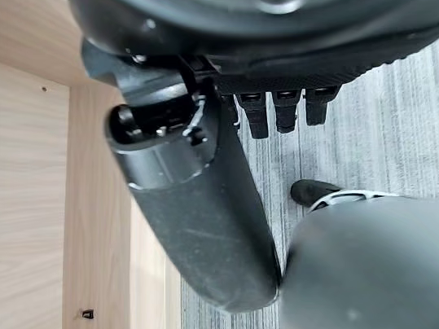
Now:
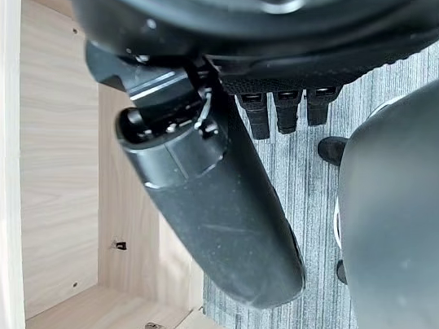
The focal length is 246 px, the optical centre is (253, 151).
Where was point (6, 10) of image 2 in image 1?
out of view
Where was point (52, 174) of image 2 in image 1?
[11, 240]
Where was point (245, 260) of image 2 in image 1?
moved
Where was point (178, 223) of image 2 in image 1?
on the gripper
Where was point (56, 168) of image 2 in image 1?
[16, 232]
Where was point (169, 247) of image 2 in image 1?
[142, 312]
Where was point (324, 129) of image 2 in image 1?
[298, 172]
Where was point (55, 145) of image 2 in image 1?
[16, 207]
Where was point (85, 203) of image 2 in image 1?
[48, 268]
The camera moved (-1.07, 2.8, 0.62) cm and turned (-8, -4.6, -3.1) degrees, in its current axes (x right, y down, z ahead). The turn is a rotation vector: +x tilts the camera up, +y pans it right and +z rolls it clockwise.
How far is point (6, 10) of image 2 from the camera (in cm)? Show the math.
In image 1: out of view, so can't triangulate
Depth by eye ≈ 23.2 cm
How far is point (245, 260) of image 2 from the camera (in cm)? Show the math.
In image 1: it moved, so can't triangulate
Depth by eye ≈ 9.2 cm
